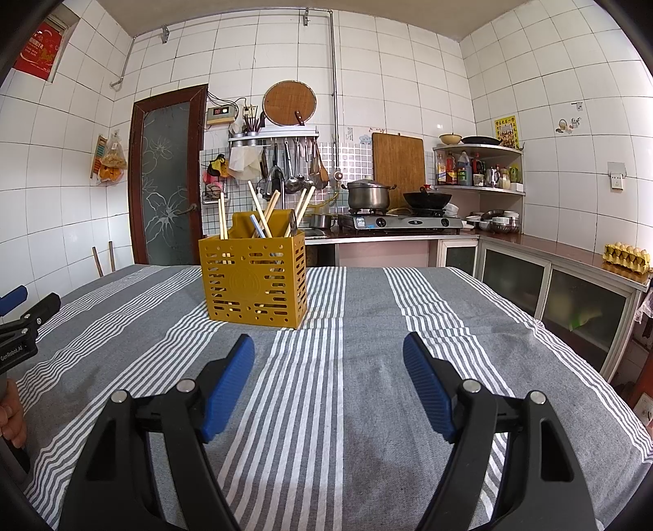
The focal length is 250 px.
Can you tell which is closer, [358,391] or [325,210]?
[358,391]

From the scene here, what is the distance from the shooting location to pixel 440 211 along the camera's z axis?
1449mm

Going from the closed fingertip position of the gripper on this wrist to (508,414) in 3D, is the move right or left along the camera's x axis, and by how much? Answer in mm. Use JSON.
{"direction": "right", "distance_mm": 59}

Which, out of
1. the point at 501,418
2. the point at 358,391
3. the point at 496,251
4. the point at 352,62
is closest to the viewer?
the point at 501,418

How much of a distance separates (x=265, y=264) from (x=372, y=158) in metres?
1.624

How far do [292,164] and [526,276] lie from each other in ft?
5.118

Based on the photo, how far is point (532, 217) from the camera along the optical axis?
138.2 cm

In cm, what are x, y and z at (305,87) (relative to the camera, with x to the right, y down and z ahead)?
(-15.8, -129.5, 144.9)

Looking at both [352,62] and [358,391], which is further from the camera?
[352,62]

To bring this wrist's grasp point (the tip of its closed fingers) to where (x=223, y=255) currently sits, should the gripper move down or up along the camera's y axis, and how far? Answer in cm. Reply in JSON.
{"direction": "up", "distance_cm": 5.6}

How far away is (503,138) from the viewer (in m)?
1.493

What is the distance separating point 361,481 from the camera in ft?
0.406

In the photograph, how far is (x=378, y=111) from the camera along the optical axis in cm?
161.0

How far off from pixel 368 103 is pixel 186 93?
1.385m

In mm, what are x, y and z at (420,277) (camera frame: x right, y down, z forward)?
(210, 21, 541)

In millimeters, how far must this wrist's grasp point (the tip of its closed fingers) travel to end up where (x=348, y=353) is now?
173

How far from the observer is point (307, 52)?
138.7cm

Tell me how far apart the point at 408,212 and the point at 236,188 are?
1204 millimetres

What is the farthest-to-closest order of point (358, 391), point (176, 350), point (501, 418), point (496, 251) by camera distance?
1. point (496, 251)
2. point (176, 350)
3. point (358, 391)
4. point (501, 418)

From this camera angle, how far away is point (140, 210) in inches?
57.57

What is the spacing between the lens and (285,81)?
1413mm

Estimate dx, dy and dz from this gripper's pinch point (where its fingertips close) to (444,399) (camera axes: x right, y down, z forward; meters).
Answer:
(0.037, 0.006, -0.062)

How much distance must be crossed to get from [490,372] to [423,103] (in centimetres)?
216.3

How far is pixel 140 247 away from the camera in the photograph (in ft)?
5.002

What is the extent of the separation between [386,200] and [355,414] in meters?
1.332

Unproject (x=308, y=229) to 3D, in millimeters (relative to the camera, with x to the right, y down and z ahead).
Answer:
(-114, -239, 1535)

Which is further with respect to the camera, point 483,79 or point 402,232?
point 483,79
